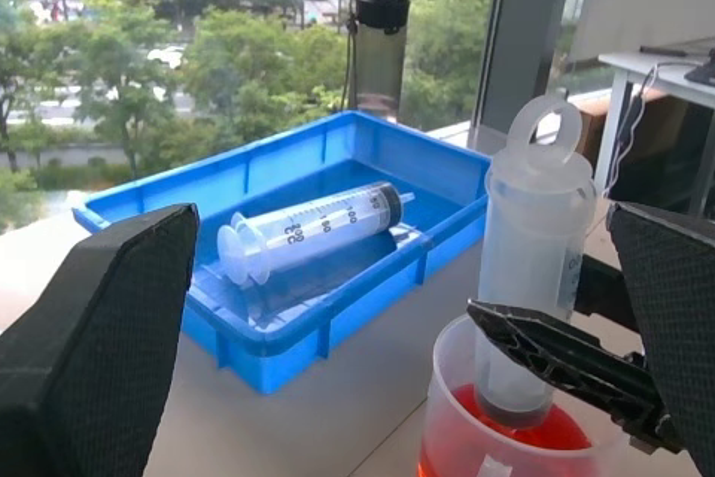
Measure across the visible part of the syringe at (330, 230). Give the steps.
Physical size: about 15.1 cm
Opposite edges: (219, 255), (401, 215)
Apparent size = sqrt((401 - 219)^2 + (255 - 215)^2) = 186 px
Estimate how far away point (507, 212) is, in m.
0.230
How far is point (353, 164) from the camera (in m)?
0.635
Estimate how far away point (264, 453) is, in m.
0.313
